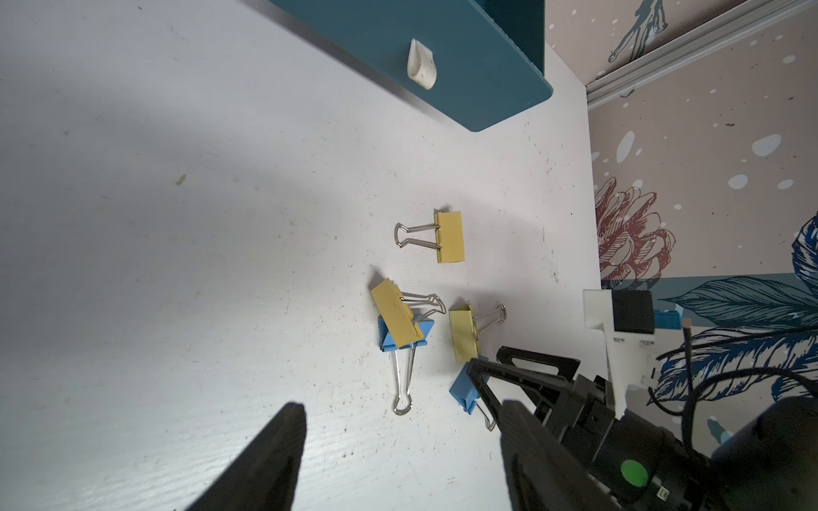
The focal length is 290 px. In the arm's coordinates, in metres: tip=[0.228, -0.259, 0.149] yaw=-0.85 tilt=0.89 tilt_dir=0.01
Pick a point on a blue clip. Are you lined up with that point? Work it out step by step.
Blue clip: at (387, 343)
Where the gripper would land if it went straight down: (280, 354)
Offset right in the image ≈ 0.085 m
Offset up in the image ≈ 0.000 m
Image right, in the arm's axes = (cos(yaw), sin(yaw)) = (cos(-0.85), sin(-0.85)) = (0.660, -0.751)
Image up, in the arm's axes = (-sin(yaw), cos(yaw)) = (0.751, 0.660)
Move = offset right × image right + offset up × image up = 0.085 × (0.660, -0.751) + 0.000 × (0.751, 0.660) = (0.056, -0.064) m
Goal = tip + move = (0.228, -0.259) + (0.056, -0.064) = (0.284, -0.323) m
Distance to move = √(0.056² + (-0.064)²) = 0.085 m
Lined up (within 0.02 m)? 0.085 ≥ 0.02, so no
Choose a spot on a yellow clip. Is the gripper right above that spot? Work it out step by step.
Yellow clip: at (447, 226)
Where the gripper would land if it went straight down: (280, 354)
Offset right in the image ≈ 0.160 m
Offset up in the image ≈ 0.107 m
Image right, in the arm's axes = (cos(yaw), sin(yaw)) = (cos(-0.85), sin(-0.85)) = (0.660, -0.751)
Image up, in the arm's axes = (-sin(yaw), cos(yaw)) = (0.751, 0.660)
Move = offset right × image right + offset up × image up = 0.160 × (0.660, -0.751) + 0.107 × (0.751, 0.660) = (0.186, -0.050) m
Goal = tip + move = (0.228, -0.259) + (0.186, -0.050) = (0.414, -0.309) m
Distance to move = √(0.186² + (-0.050)²) = 0.193 m
Lined up (within 0.02 m)? 0.193 ≥ 0.02, so no
